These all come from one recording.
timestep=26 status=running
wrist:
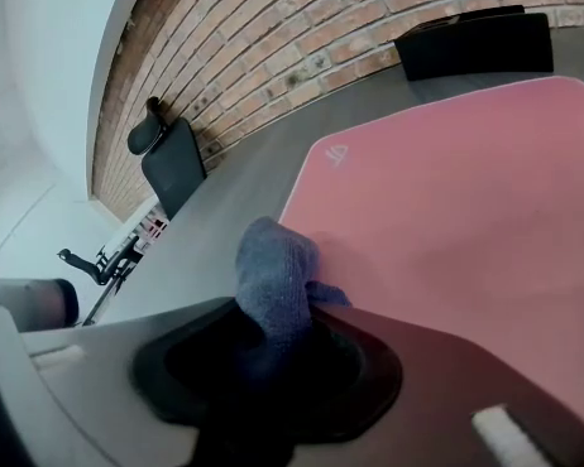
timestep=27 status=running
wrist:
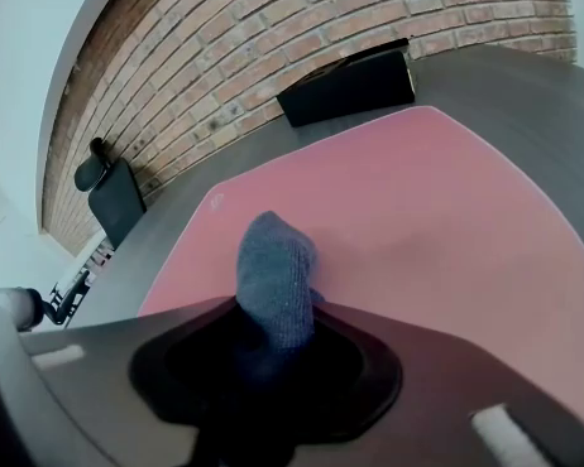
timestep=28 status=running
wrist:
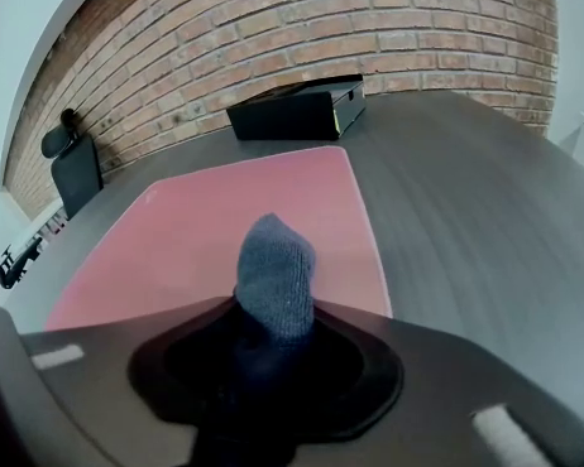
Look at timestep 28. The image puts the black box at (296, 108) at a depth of 27.6 centimetres.
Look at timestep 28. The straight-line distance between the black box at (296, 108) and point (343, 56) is 31.0 centimetres.
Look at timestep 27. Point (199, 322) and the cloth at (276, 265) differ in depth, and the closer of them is point (199, 322).
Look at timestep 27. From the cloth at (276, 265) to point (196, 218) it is 26.2 centimetres.
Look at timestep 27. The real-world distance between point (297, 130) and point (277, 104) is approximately 22.2 centimetres.
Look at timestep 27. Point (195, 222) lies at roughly 29.0 centimetres from the camera.
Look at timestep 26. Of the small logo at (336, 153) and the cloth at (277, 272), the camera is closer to the cloth.
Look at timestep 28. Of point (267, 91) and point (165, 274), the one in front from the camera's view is point (165, 274).
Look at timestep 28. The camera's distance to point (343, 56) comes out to 37.7 centimetres.
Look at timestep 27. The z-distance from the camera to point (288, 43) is 35.6 centimetres.
